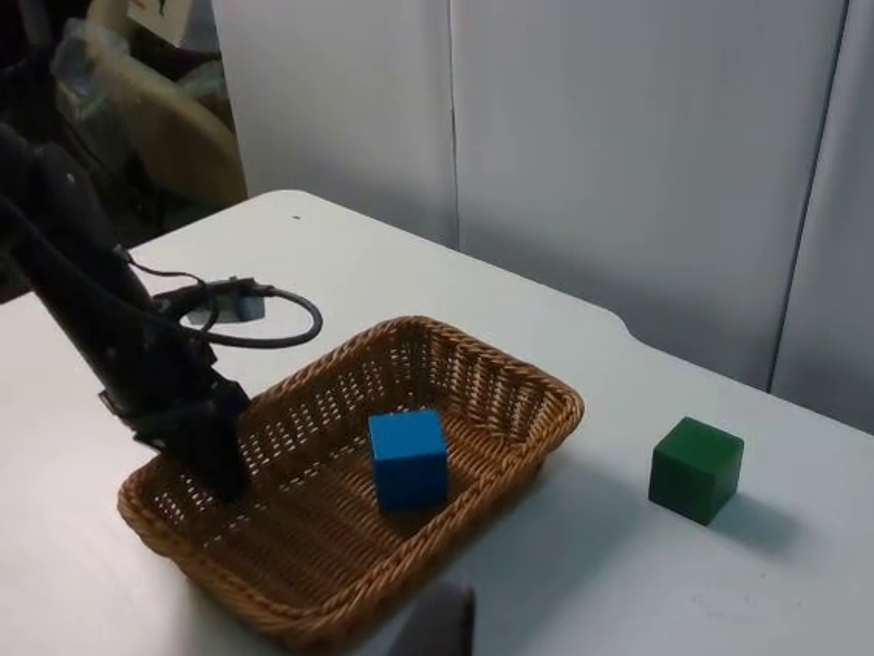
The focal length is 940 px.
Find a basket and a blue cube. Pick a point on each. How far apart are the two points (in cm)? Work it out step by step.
Basket: at (532, 407), depth ~ 73.3 cm
Blue cube: at (407, 457), depth ~ 65.4 cm
Offset across the image ~ 9.7 cm
Depth offset = 73.3 - 65.4 = 7.9 cm
Distance = sqrt(offset across the image**2 + depth offset**2) = sqrt(9.7**2 + 7.9**2) = 12.5 cm
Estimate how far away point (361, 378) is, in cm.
76.3
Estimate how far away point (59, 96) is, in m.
2.372
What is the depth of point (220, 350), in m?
0.873
